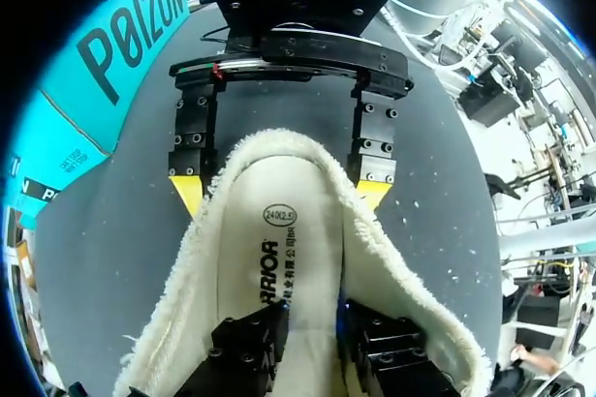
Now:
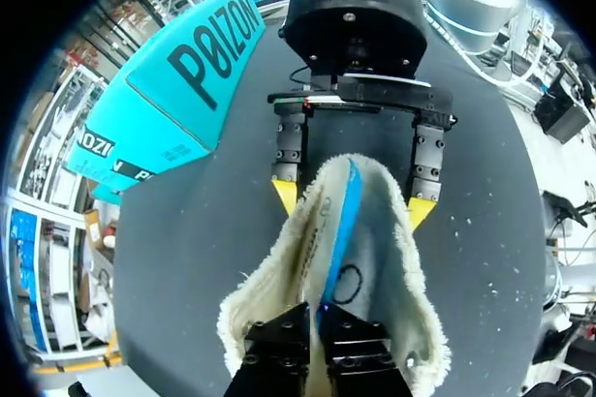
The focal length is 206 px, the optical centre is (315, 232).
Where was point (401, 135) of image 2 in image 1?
[332, 112]
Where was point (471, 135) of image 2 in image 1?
[408, 112]
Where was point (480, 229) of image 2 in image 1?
[429, 212]
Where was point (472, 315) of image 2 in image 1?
hidden
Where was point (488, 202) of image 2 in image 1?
[434, 182]
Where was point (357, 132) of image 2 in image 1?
[275, 112]
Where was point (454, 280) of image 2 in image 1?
hidden
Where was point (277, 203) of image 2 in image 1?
[181, 210]
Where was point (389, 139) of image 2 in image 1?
[314, 118]
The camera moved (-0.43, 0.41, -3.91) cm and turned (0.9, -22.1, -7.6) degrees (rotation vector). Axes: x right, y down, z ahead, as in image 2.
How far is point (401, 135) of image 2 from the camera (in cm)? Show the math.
Same point in image 1: (332, 112)
Lens distortion: too large to triangulate
Depth by eye ~ 17.6 cm
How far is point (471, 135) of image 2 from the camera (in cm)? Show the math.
Same point in image 1: (408, 112)
Lens distortion: too large to triangulate
Depth by eye ~ 16.0 cm
